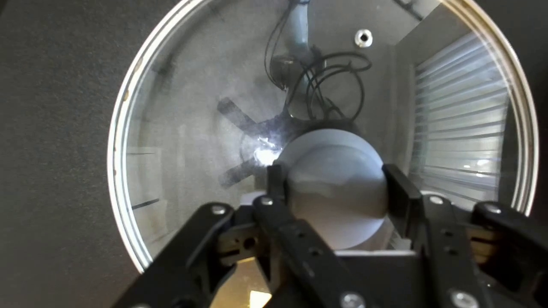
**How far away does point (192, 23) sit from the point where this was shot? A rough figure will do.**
~21 cm

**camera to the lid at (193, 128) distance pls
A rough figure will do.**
~23 cm

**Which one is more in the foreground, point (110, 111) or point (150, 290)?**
point (150, 290)

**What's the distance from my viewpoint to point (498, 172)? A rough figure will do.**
~21 cm

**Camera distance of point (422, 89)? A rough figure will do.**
~22 cm

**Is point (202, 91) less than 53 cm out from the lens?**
yep

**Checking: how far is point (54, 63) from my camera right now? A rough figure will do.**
~22 cm

